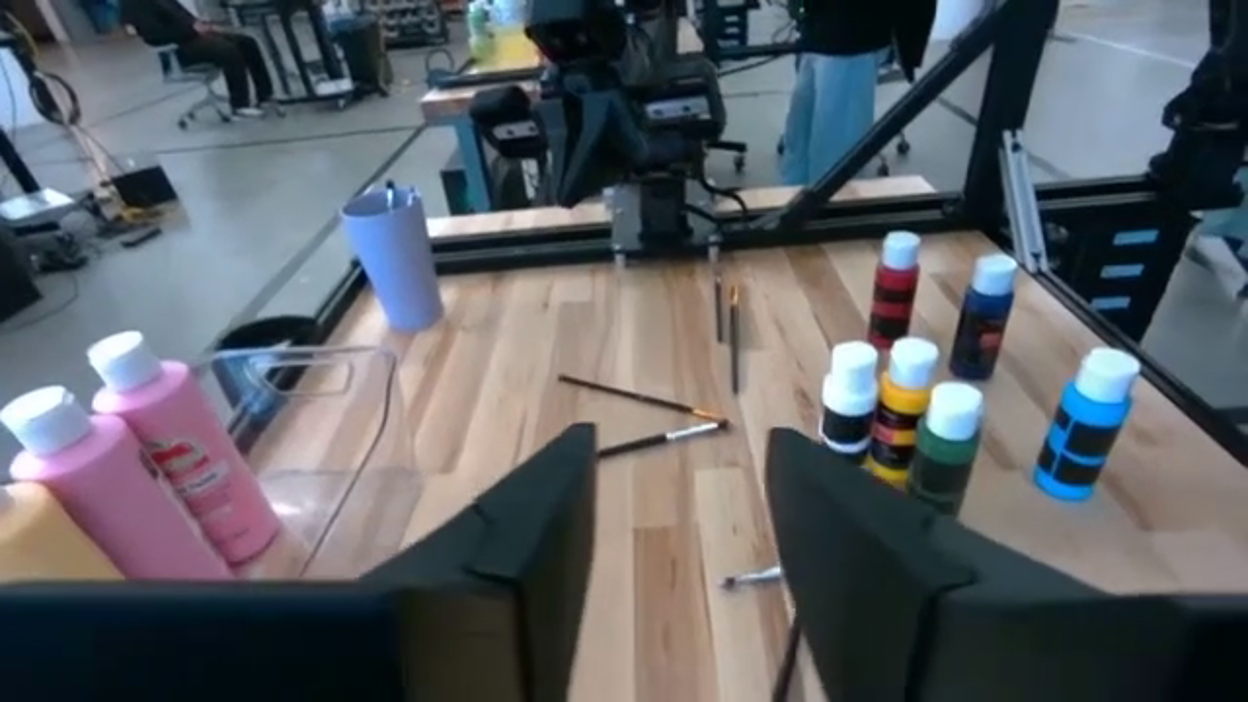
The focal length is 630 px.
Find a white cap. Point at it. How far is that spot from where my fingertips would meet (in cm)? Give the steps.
Where the fingertips would meet: at (687, 467), depth ≈ 11.0 cm
White cap: at (45, 418), depth ≈ 29.9 cm
Ahead = object depth − fingertip depth = 29.9 − 11.0 = 18.9 cm
Right of the fingertips ≈ -29.0 cm
Down from the fingertips ≈ 1.1 cm
Total distance = √(ahead² + right² + down²) = √(18.9² + (-29.0)² + 1.1²) = 34.6 cm
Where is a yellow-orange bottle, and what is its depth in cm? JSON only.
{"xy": [911, 357], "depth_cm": 38.1}
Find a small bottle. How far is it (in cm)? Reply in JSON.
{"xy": [1094, 408], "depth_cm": 36.3}
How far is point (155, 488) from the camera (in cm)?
34.2
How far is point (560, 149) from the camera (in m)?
0.42
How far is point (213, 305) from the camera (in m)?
2.72
